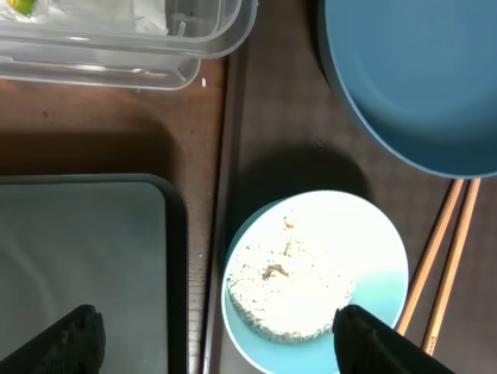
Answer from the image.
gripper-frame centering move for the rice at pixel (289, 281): right by 5 cm, down by 10 cm
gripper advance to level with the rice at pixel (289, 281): 14 cm
